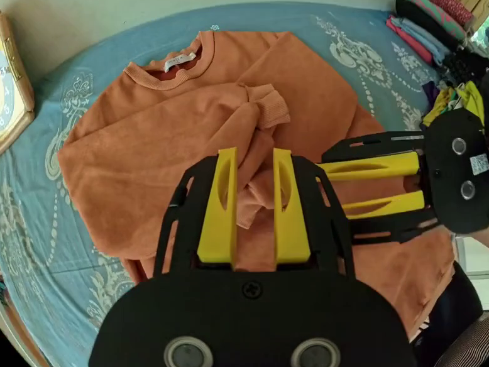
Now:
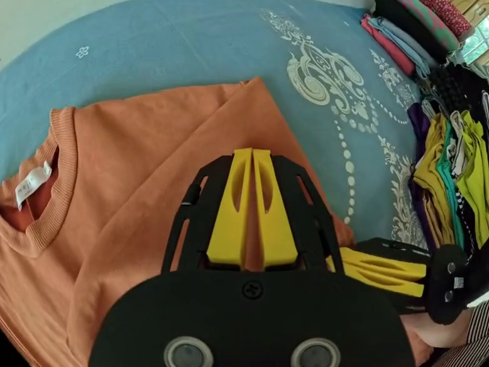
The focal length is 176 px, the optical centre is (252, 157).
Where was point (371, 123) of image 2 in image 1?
[386, 82]
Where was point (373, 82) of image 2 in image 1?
[391, 62]
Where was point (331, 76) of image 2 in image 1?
[357, 54]
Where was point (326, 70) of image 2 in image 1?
[354, 51]
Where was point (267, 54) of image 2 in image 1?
[318, 40]
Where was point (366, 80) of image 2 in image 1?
[385, 60]
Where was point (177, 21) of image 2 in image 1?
[264, 19]
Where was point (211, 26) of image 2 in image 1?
[284, 23]
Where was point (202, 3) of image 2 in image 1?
[274, 9]
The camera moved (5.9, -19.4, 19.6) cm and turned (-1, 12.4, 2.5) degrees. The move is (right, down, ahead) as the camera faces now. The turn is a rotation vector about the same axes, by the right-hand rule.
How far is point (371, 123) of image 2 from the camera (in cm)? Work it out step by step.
In image 1: (386, 82)
Lens distortion: too large to triangulate
Estimated depth ≈ 33.4 cm
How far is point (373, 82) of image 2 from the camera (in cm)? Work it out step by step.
In image 1: (391, 62)
Lens distortion: too large to triangulate
Estimated depth ≈ 42.0 cm
